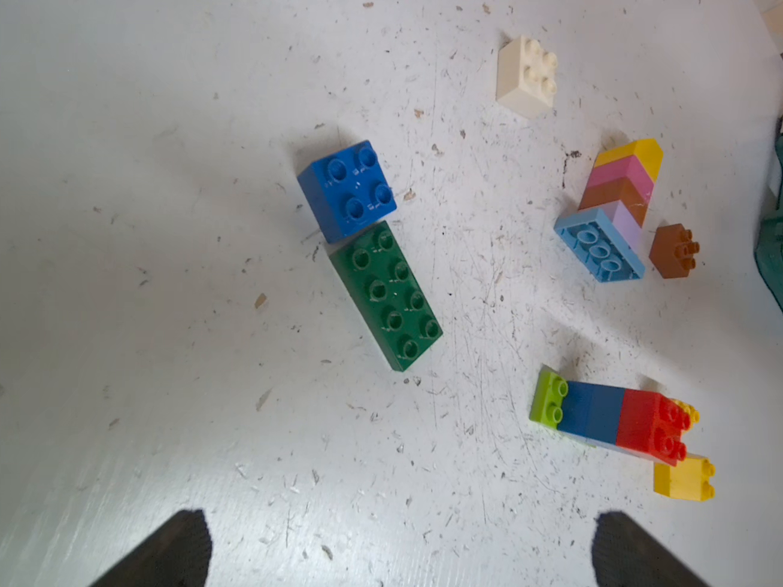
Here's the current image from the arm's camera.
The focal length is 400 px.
the blue brick located at (348, 190) width across: 35 mm
lens-to-green brick located at (385, 295) distance: 188 mm
the blue brick located at (348, 190) depth: 173 mm
